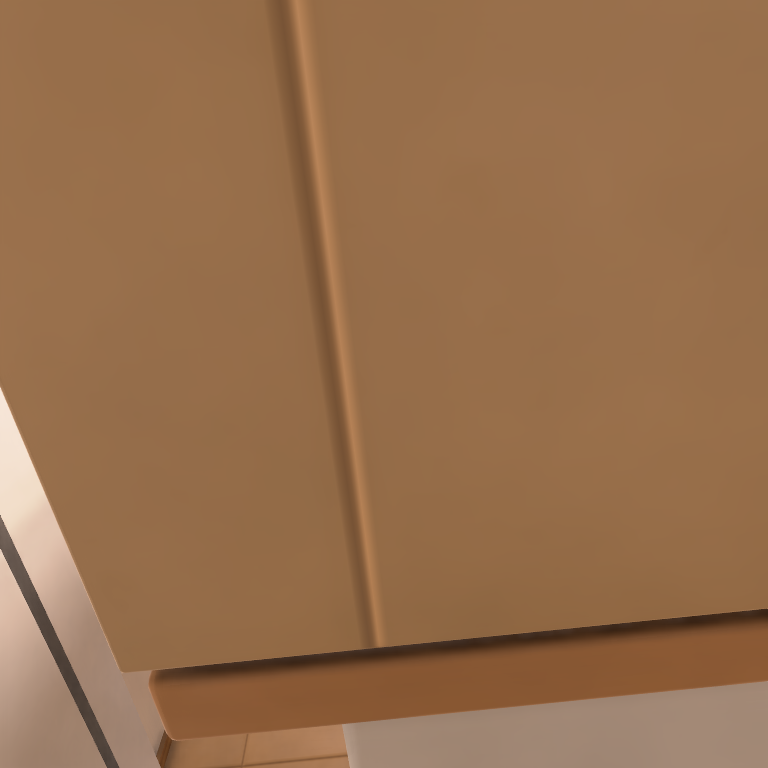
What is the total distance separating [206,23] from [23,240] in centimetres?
7.2

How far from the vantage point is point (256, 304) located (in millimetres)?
154

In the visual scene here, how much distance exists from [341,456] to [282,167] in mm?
87

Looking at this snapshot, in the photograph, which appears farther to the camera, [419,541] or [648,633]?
[648,633]

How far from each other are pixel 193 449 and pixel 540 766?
305 millimetres

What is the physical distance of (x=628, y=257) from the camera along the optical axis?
15.3 cm

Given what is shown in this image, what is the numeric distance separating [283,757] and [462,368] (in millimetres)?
1226

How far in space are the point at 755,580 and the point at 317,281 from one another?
0.643ft

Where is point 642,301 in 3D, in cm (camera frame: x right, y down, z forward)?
(7.5, -2.4, 15.9)

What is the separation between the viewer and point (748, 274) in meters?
0.16

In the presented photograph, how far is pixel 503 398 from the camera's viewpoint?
17.0 centimetres

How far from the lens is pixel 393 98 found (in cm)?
13.4

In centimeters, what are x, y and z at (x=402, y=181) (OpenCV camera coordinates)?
(0.5, -5.2, 14.2)

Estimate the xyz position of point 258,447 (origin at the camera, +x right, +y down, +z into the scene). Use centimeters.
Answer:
(-4.0, 2.0, 17.3)

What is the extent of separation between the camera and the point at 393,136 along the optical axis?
0.14 m

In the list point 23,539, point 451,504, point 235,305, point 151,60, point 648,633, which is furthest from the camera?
point 23,539

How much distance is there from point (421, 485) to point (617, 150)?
113 millimetres

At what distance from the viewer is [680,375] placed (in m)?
0.17

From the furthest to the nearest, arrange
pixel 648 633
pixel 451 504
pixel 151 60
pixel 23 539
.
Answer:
1. pixel 23 539
2. pixel 648 633
3. pixel 451 504
4. pixel 151 60

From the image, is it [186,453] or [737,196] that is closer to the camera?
[737,196]

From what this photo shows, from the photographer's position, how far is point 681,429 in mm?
177

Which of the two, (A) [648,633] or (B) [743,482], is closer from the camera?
(B) [743,482]

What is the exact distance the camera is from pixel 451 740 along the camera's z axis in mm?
317
